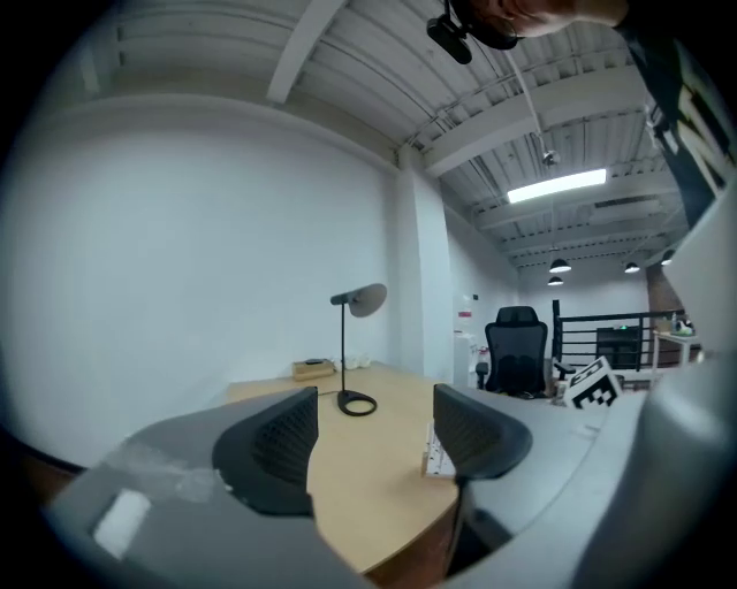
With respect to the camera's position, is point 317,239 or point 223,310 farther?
point 317,239

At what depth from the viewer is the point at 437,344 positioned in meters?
1.39

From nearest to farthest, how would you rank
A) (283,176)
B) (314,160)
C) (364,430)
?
(364,430) → (283,176) → (314,160)

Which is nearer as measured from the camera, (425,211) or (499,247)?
(425,211)

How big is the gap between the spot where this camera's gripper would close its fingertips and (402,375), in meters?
0.97

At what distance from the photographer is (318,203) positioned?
110.5 centimetres

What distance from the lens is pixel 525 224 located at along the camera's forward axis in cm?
273.0

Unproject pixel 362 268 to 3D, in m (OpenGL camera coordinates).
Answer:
(-0.072, 0.215, -1.295)

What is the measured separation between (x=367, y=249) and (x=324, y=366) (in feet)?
2.97

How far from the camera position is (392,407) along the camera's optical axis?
0.62 metres

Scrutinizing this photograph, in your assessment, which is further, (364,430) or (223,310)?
(223,310)

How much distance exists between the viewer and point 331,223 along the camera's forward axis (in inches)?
45.61

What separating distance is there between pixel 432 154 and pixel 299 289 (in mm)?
1843

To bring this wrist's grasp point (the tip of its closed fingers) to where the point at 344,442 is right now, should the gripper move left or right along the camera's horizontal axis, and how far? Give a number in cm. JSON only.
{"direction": "left", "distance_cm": 8.6}

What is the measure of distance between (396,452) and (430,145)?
2385 mm

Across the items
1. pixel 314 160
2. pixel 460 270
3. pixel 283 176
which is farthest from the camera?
pixel 460 270

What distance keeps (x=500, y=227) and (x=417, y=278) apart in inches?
121.94

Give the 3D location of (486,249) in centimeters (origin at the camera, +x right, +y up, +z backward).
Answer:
(225.5, 95.0, -300.8)

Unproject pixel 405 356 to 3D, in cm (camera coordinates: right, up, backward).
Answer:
(28.7, -49.8, -141.2)

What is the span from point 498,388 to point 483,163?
241.3 cm

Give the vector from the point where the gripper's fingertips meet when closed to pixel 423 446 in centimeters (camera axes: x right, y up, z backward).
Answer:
(13.6, -36.7, -27.9)

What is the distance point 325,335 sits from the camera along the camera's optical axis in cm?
109.6

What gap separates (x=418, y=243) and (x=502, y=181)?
6.174ft

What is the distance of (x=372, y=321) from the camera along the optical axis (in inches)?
52.13

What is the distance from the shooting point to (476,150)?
3.829 ft

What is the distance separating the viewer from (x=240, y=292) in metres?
0.81

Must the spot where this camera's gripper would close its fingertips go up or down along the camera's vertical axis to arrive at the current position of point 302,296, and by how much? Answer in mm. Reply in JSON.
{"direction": "up", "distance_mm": 59}
